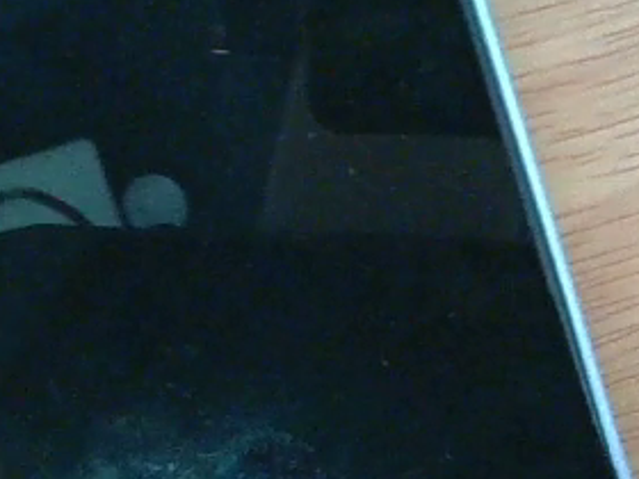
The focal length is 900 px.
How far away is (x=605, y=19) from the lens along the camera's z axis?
0.084m

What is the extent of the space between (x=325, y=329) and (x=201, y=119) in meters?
0.023

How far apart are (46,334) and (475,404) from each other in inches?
1.68

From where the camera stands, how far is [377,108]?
81 millimetres

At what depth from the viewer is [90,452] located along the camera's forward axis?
0.090 m

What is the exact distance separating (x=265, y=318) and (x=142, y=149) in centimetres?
2.0

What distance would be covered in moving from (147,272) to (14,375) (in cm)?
1.8

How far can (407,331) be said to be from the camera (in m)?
0.086

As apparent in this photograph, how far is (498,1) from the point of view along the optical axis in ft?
0.275

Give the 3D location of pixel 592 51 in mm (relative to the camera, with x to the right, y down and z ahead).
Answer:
(25, -17, 84)

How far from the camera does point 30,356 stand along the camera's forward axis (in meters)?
0.088

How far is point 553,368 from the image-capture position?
0.283ft

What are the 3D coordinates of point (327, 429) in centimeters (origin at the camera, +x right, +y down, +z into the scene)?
(0.1, 1.9, 8.9)

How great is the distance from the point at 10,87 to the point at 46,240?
0.014m

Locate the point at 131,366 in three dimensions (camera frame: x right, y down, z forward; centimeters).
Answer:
(-1.9, 1.3, 8.8)

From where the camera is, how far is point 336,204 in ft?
0.272

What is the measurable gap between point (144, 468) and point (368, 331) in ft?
0.090

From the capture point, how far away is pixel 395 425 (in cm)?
8.8
